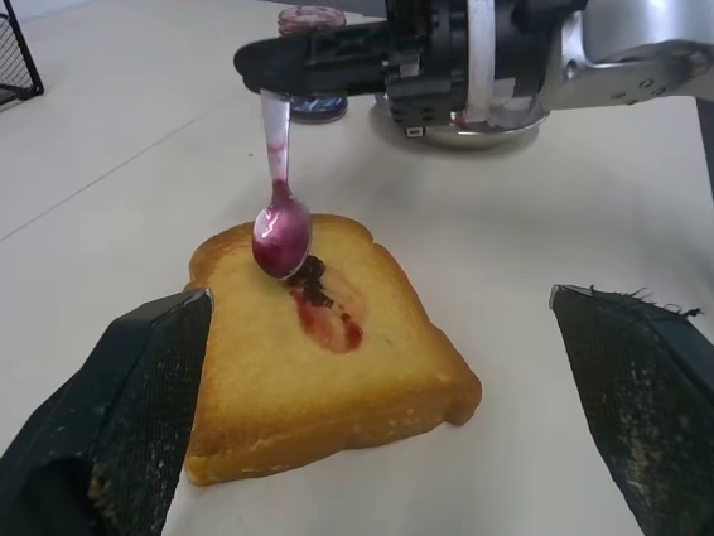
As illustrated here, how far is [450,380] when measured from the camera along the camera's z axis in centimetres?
18.8

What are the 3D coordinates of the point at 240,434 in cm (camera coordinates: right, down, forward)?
(-4.1, 5.9, 17.5)

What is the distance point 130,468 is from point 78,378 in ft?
0.04

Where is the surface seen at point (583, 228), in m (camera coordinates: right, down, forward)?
(0.138, -0.024, 0.306)

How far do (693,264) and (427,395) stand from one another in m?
0.20

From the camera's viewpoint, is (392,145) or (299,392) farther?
(392,145)

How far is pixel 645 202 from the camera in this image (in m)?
0.33

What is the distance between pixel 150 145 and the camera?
0.38m

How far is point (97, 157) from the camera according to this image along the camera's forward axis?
368mm

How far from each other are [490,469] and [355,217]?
16.8 cm

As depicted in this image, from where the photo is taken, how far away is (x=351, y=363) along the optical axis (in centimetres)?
19.4

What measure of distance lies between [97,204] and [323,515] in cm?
25.0

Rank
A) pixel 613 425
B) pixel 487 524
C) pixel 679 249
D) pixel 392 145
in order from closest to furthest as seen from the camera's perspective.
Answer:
pixel 613 425 → pixel 487 524 → pixel 679 249 → pixel 392 145

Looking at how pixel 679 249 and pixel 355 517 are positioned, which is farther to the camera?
pixel 679 249

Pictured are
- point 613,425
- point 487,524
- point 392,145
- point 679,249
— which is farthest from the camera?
point 392,145

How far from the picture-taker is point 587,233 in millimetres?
301

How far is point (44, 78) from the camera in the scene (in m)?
0.48

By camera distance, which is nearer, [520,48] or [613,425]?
[613,425]

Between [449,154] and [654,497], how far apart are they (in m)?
0.33

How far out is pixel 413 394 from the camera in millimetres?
187

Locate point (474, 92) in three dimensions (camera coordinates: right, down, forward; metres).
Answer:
(0.051, -0.075, 0.213)

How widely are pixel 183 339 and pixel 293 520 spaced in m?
0.12

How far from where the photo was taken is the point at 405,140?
1.275ft
